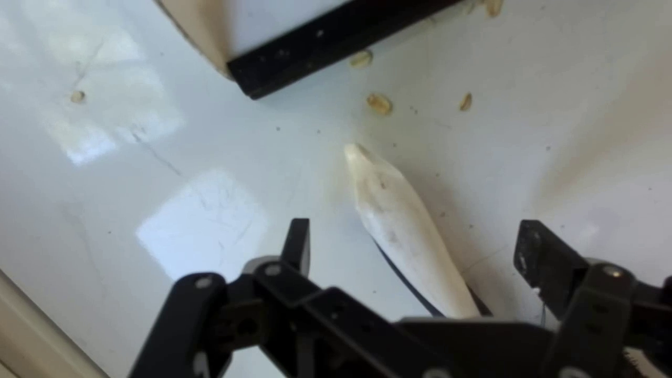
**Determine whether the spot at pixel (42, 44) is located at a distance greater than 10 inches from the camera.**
no

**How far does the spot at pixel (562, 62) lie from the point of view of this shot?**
6 inches.

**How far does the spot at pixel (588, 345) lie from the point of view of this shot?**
I'd estimate 3 inches.

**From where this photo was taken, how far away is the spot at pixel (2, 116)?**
The spot at pixel (2, 116) sits about 7 inches away.

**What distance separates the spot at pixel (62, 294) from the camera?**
About 8 inches from the camera.

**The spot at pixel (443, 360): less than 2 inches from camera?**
no

